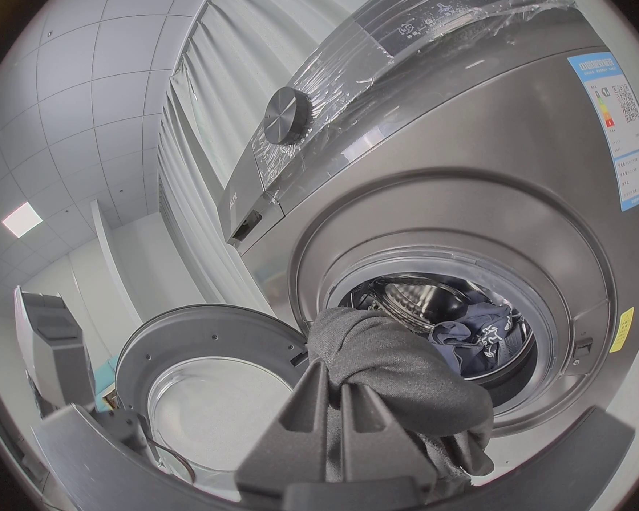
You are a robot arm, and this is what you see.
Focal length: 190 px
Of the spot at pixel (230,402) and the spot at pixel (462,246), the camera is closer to the spot at pixel (462,246).
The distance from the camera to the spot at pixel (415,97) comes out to 100 millimeters.
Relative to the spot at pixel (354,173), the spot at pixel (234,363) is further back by 118 millimeters.
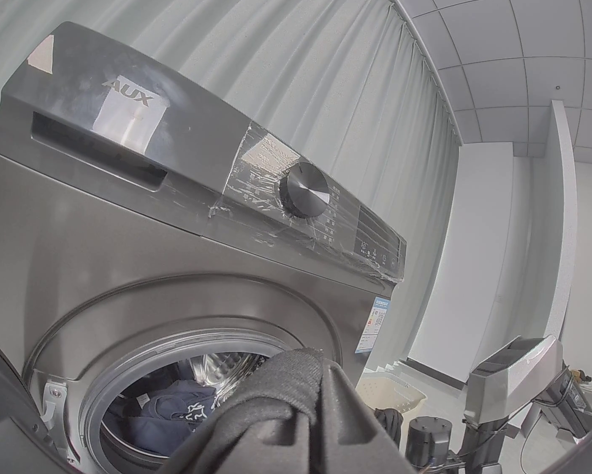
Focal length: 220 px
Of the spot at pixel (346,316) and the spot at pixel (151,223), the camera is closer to the spot at pixel (151,223).
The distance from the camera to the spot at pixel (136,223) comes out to 153 millimeters.
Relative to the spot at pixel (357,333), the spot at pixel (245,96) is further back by 400 millimeters.
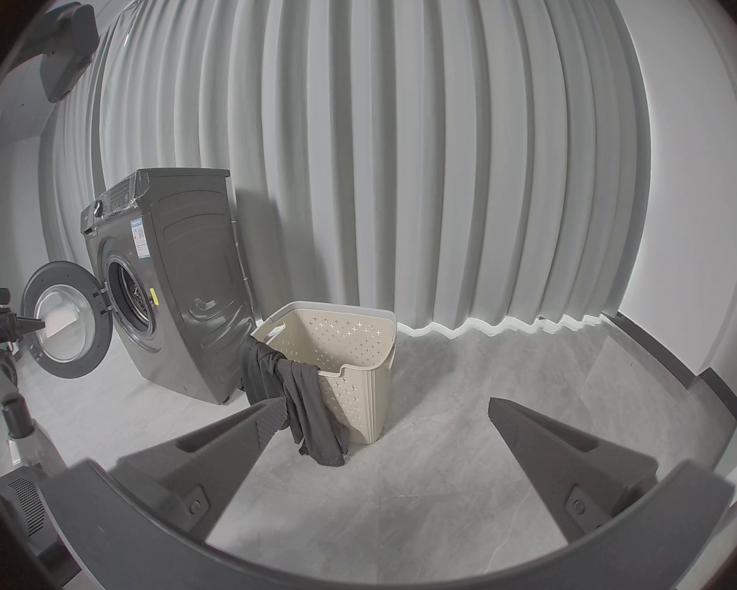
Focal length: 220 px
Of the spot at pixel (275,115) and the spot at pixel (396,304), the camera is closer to the spot at pixel (275,115).
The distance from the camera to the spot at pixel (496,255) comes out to 948 millimeters.
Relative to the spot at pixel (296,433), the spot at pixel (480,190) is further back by 282 millimeters.
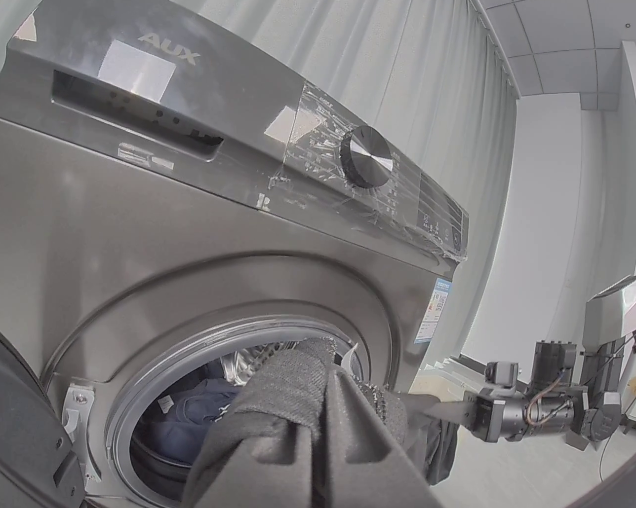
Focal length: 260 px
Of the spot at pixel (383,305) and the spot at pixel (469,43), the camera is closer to the spot at pixel (383,305).
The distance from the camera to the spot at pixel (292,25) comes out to 691 millimeters.
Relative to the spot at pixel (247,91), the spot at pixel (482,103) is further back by 1400 millimeters.
